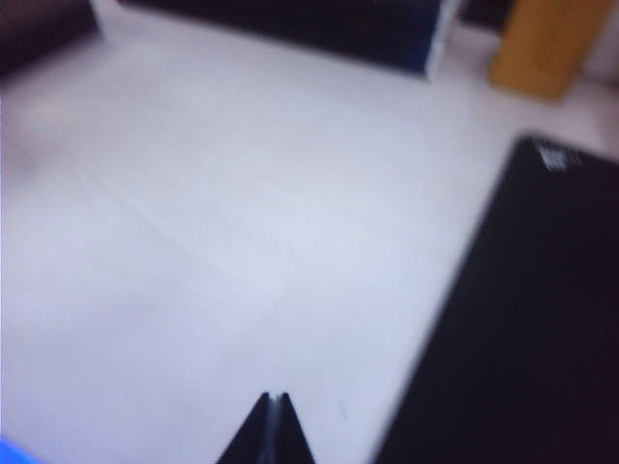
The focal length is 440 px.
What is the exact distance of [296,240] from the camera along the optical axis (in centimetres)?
22.4

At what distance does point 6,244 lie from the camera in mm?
210

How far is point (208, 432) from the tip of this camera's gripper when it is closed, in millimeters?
77

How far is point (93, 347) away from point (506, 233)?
0.665 feet

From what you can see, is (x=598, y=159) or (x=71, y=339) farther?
(x=598, y=159)

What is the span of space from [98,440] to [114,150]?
0.17 meters

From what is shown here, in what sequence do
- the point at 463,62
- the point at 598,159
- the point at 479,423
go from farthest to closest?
the point at 463,62 → the point at 598,159 → the point at 479,423

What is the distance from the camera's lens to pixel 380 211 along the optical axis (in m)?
0.24

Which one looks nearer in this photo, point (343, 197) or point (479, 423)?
point (479, 423)

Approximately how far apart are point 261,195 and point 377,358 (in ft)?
0.36

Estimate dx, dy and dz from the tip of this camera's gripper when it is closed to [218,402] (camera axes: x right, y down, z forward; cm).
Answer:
(-2.7, 2.7, 7.0)

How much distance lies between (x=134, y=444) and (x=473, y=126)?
273mm

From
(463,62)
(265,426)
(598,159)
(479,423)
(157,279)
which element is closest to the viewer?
(265,426)

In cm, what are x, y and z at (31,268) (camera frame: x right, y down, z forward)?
(-12.9, 1.7, 20.1)

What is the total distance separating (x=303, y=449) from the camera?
3.13 inches

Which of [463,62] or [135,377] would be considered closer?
[135,377]

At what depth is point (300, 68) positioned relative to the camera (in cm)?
34.6

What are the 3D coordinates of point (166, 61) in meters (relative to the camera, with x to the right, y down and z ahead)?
(-0.114, -0.130, 0.339)

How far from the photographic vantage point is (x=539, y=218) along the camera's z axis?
242 millimetres

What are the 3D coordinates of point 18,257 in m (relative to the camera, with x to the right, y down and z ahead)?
(-0.137, 0.013, 0.205)

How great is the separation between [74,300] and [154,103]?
15.8cm

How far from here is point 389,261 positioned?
218mm

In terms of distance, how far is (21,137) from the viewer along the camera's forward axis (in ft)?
0.87

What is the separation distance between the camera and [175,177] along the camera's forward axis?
0.819 feet

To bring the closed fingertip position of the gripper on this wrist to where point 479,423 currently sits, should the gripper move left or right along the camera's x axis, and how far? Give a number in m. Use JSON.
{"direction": "right", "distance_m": 0.070}

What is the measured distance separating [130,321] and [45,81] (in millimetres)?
218

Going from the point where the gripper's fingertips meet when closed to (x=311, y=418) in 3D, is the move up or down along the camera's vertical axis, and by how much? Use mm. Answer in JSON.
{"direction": "down", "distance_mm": 33}
